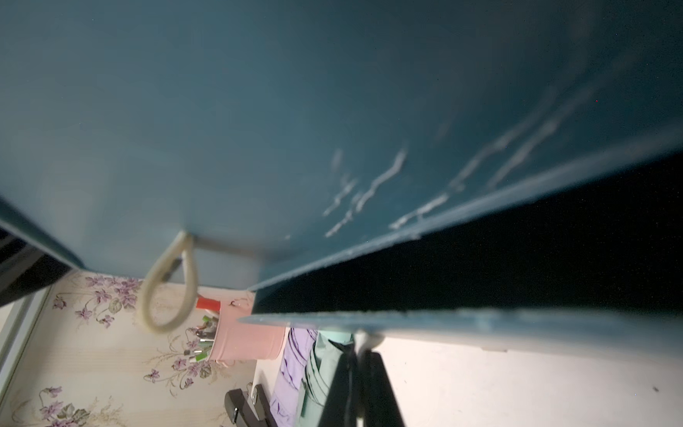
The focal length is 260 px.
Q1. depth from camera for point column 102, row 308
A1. Approximately 0.522 m.

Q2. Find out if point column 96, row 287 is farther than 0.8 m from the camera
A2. Nope.

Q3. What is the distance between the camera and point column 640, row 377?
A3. Approximately 0.108 m.

